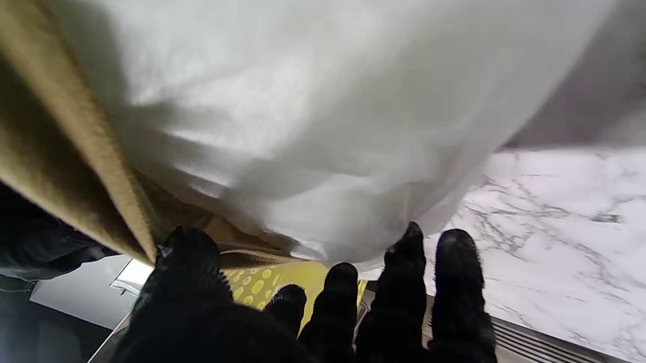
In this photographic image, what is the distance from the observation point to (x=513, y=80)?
10.1cm

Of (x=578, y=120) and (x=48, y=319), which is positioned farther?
(x=48, y=319)

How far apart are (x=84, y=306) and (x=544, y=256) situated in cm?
507.9

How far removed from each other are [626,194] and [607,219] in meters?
0.026

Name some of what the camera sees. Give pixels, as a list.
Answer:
- white pillow [323, 126]

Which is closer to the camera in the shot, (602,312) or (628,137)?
(628,137)

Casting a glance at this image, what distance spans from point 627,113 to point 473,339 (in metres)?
0.116

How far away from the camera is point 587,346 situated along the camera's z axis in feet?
1.040

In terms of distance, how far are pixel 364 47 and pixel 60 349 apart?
5.199 m

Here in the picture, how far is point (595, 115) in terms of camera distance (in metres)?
0.119

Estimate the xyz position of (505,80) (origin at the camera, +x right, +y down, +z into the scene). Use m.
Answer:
(0.068, -0.041, 0.099)

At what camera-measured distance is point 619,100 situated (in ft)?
0.361

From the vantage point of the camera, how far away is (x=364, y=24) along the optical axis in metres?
0.079

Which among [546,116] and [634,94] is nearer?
[634,94]

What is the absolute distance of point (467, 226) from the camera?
0.792 ft

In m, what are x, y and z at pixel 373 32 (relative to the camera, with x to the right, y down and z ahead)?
(0.016, -0.046, 0.079)

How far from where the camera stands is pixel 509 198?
188mm

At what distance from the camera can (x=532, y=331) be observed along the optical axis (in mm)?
384
